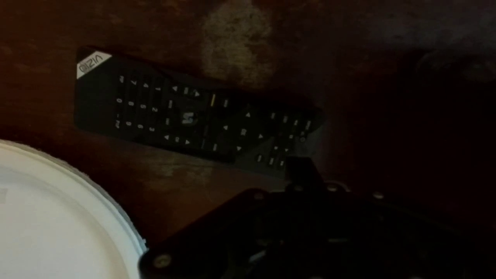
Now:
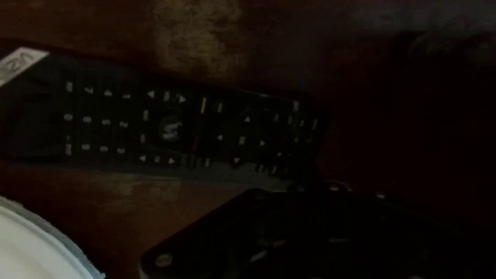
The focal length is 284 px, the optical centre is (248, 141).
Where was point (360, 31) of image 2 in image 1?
[373, 48]
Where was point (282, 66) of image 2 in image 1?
[304, 75]
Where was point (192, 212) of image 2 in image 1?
[219, 196]
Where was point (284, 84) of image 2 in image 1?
[305, 90]
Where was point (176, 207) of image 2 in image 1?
[207, 190]
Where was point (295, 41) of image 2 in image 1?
[316, 55]
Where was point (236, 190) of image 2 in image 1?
[259, 180]
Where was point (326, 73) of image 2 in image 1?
[342, 82]
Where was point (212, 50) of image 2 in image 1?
[246, 60]
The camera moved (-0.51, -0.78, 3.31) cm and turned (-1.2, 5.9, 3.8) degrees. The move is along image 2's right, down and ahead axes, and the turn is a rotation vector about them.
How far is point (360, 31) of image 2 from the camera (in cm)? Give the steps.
Same point in image 1: (373, 48)
Lens distortion: small
Corrected for the turn = (373, 48) rotated by (1.2, -5.9, -3.8) degrees = (334, 38)
Shift in x = 334 − 360 = -26 px
Pixels from centre = 334 − 248 = 86 px
Depth = (focal length × move right − pixels from centre × move ahead) / shift = (284 × (-0.51) − 86 × 3.31) / (-26) = (-144.84 − 284.66) / (-26) = -429.5 / (-26) = 16.5 cm
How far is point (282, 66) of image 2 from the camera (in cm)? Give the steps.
Same point in image 1: (304, 75)
Lens distortion: small
Corrected for the turn = (304, 75) rotated by (1.2, -5.9, -3.8) degrees = (270, 67)
Shift in x = 270 − 282 = -12 px
Pixels from centre = 270 − 248 = 22 px
Depth = (focal length × move right − pixels from centre × move ahead) / shift = (284 × (-0.51) − 22 × 3.31) / (-12) = (-144.84 − 72.82) / (-12) = -217.66 / (-12) = 18.1 cm
